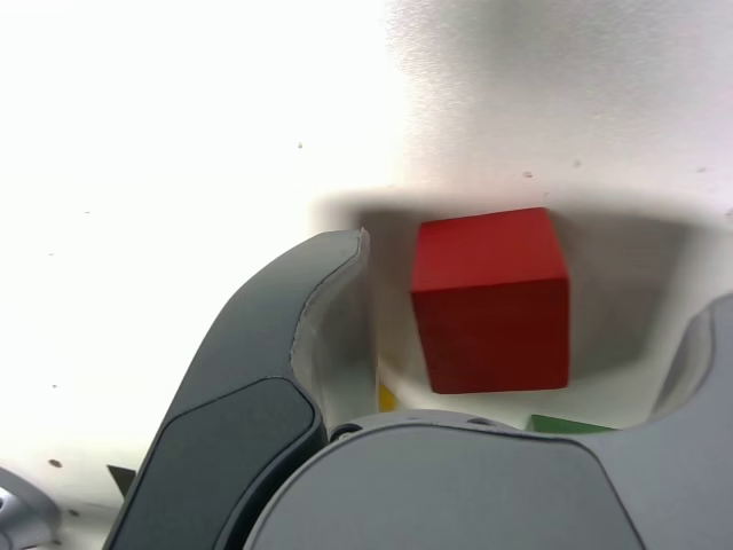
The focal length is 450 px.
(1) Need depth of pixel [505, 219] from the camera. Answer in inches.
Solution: Close to 5.4 in.
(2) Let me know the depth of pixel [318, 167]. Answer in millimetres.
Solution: I'd say 145 mm.
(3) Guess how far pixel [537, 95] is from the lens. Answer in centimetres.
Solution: About 12.2 cm from the camera.
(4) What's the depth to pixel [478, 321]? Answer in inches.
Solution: 4.6 in from the camera.
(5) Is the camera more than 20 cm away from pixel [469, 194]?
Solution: no
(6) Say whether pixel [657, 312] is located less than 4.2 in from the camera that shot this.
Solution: no
